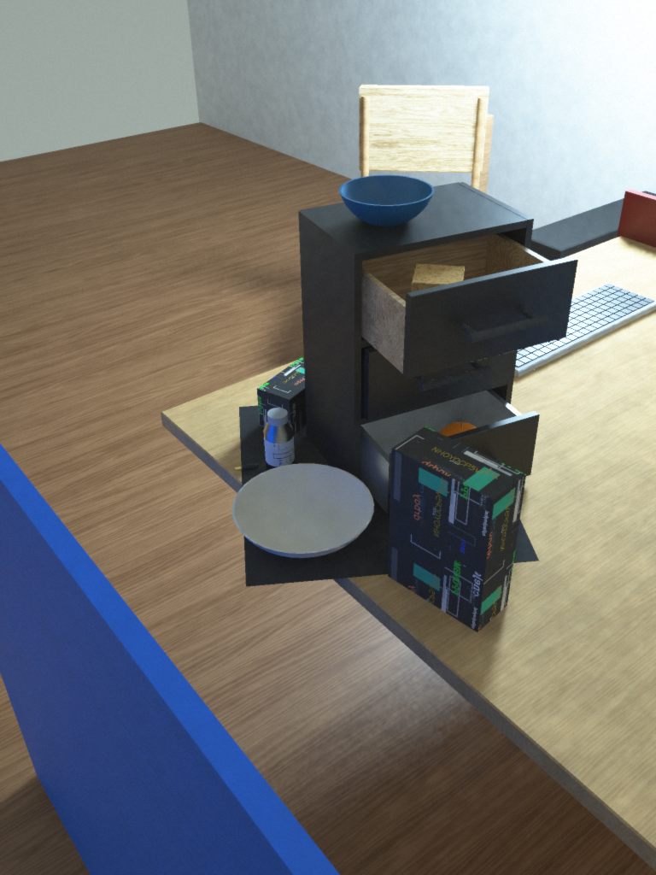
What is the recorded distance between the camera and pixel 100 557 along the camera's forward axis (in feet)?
7.097

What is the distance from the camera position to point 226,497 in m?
2.357

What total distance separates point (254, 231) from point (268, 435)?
2965 millimetres

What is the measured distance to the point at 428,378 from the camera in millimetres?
1161

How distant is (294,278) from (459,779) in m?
2.399

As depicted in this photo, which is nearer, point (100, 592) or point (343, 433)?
point (100, 592)

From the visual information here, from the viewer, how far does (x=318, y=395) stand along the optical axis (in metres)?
1.264

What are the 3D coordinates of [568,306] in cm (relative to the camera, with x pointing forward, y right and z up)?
(106.2, 30.3, 16.5)

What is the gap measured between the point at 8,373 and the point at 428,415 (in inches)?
81.22

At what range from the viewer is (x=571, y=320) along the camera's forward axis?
165.1 centimetres

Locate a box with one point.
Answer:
(453,525)

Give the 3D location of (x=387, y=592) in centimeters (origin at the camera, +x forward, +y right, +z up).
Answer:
(106.9, 7.5, -19.7)

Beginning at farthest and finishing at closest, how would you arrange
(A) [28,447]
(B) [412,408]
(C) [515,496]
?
(A) [28,447] → (B) [412,408] → (C) [515,496]

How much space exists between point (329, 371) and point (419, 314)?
0.841ft

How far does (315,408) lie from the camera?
1.290 metres

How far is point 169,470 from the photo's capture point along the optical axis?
2467 mm

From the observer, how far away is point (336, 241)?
1.059m

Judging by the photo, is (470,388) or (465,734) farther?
(465,734)
